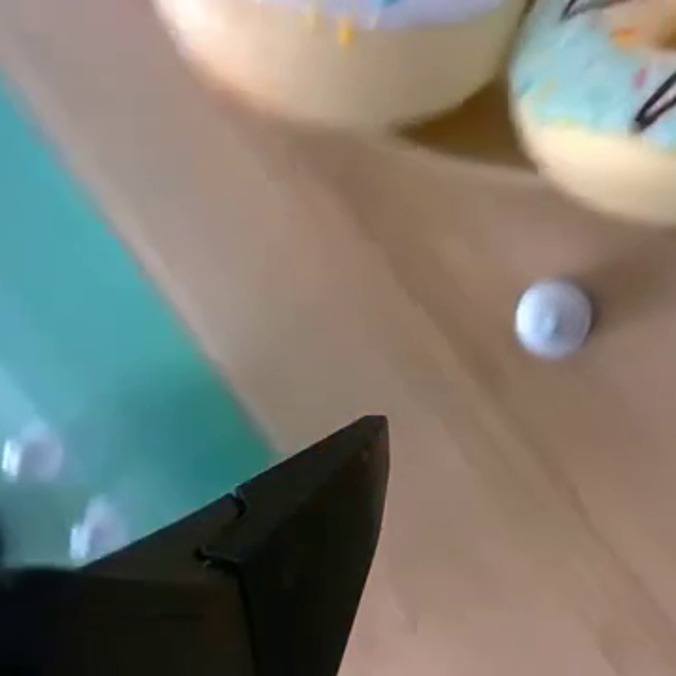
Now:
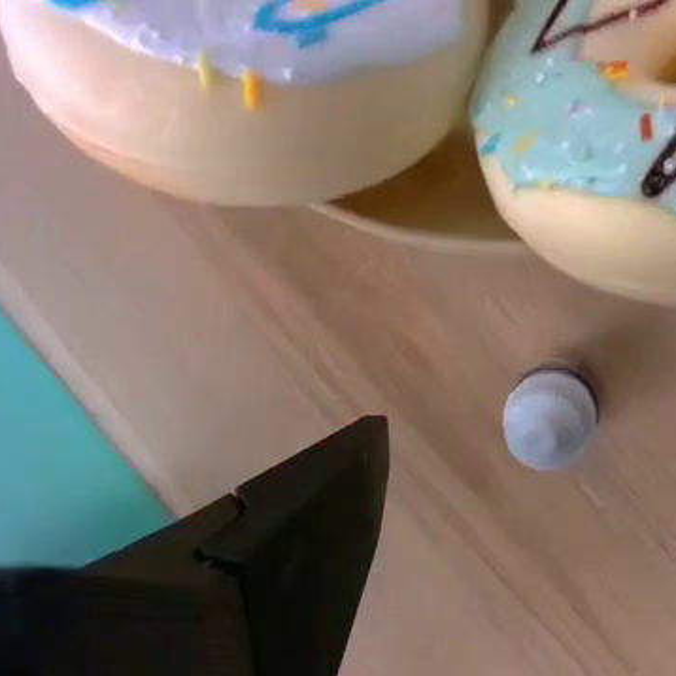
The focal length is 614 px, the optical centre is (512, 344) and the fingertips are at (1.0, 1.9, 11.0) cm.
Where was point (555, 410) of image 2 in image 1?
[558, 303]
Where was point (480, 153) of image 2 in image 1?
[513, 97]
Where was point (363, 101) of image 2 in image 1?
[428, 47]
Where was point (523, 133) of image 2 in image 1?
[549, 82]
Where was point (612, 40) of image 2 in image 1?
[624, 13]
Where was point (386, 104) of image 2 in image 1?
[444, 52]
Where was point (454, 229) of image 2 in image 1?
[488, 159]
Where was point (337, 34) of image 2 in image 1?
out of view
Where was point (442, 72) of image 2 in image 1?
[489, 31]
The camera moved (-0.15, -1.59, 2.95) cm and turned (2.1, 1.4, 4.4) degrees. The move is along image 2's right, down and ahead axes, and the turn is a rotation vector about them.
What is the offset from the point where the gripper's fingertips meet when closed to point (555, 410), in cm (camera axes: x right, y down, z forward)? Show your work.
Match in image 1: (558, 303)
Lens distortion: small
Corrected for the turn = (558, 303) rotated by (-2.1, -1.4, -4.4) degrees = (540, 323)
Shift in y = 323 − 410 = -87 px
Pixels from centre = 323 − 344 = -21 px
Depth = (focal length × move down − pixels from centre × move ahead) ÷ shift = (614 × (-1.59) − (-21) × 2.95) ÷ (-87) = (-976.26 − (-61.95)) ÷ (-87) = -914.31 ÷ (-87) = 10.5 cm
Right of the camera = (x − centre x) × depth ÷ focal length = (555 − 512) × 10.5 ÷ 614 = 0.7 cm
Down from the camera = (y − centre y) × depth ÷ focal length = (410 − 344) × 10.5 ÷ 614 = 1.1 cm
From the fingertips = (right, down, depth) − fingertips = (0.7, 1.1, 10.5) − (1.0, 1.9, 11.0) = (-0.3, -0.8, -0.5) cm
Between the fingers? yes
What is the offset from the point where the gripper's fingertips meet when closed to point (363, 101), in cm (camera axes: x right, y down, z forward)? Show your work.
Match in image 1: (428, 47)
Lens distortion: small
Corrected for the turn = (428, 47) rotated by (-2.1, -1.4, -4.4) degrees = (393, 81)
Shift in x = 393 − 363 = 30 px
Pixels from centre = 393 − 512 = -119 px
Depth = (focal length × move right − pixels from centre × move ahead) ÷ shift = (614 × (-0.15) − (-119) × 2.95) ÷ 30 = (-92.1 − (-351.05)) ÷ 30 = 258.95 ÷ 30 = 8.6 cm
Right of the camera = (x − centre x) × depth ÷ focal length = (363 − 512) × 8.6 ÷ 614 = -2.1 cm
Down from the camera = (y − centre y) × depth ÷ focal length = (101 − 344) × 8.6 ÷ 614 = -3.4 cm
From the fingertips = (right, down, depth) − fingertips = (-2.1, -3.4, 8.6) − (1.0, 1.9, 11.0) = (-3.1, -5.3, -2.4) cm
Between the fingers? no
